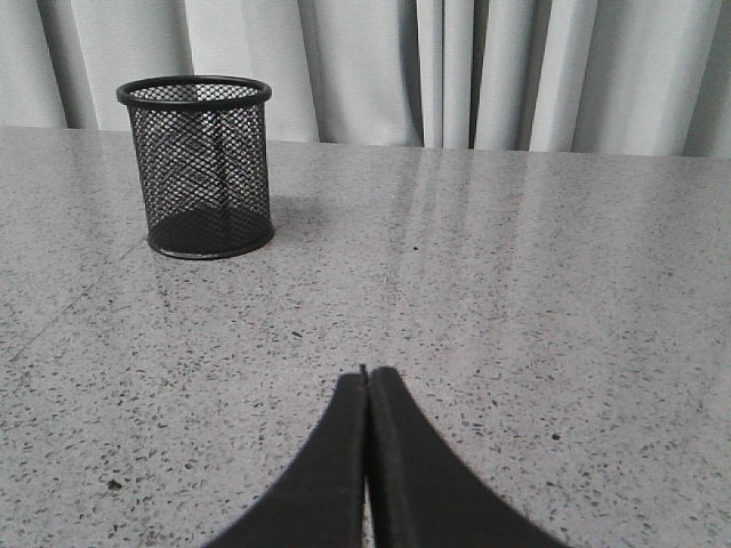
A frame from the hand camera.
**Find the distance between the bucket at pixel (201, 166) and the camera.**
0.326 meters

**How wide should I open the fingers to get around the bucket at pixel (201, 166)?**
0.074 meters

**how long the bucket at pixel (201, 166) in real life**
0.122 meters

